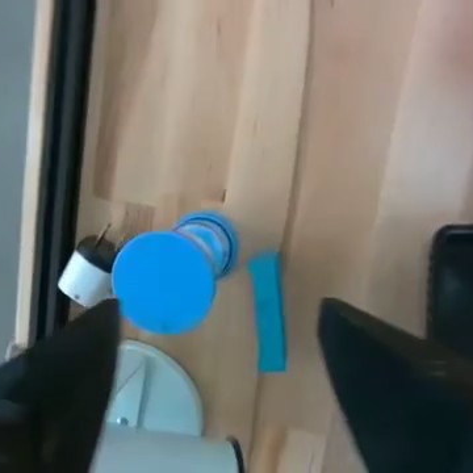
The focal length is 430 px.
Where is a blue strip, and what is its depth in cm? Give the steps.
Location: (266, 313)
Opposite edges: (263, 252), (272, 372)
Size in pixels = √((272 - 263)² + (372 - 252)²) = 120 px
Real size ≈ 6.6 cm
Distance from the camera = focal length · real size / size in pixels = 430 · 6.6 / 120 = 23.6 cm
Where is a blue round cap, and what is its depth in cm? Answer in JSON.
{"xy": [164, 283], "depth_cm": 17.6}
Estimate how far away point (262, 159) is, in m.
0.254
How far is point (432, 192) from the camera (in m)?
0.234
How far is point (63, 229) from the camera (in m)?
0.278
